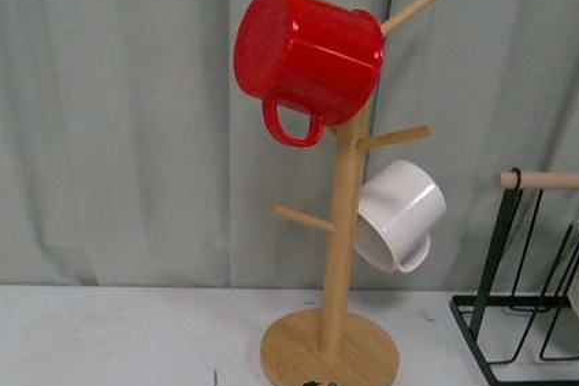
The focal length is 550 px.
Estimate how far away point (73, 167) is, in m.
0.49
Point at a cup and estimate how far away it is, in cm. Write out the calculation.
Pixel: (307, 55)
Edge pixels: (280, 141), (325, 1)
Size in the image = sqrt((325 - 280)**2 + (141 - 1)**2) = 147 px
Real size ~ 8.4 cm
Distance = focal length * real size / size in the image = 550 * 8.4 / 147 = 31.4 cm
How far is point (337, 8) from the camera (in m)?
0.33
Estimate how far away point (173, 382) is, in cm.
48.2
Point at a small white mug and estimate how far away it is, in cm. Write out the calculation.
Pixel: (401, 206)
Edge pixels: (376, 266), (417, 167)
Size in the image = sqrt((417 - 376)**2 + (266 - 167)**2) = 107 px
Real size ~ 8.9 cm
Distance = focal length * real size / size in the image = 550 * 8.9 / 107 = 45.7 cm
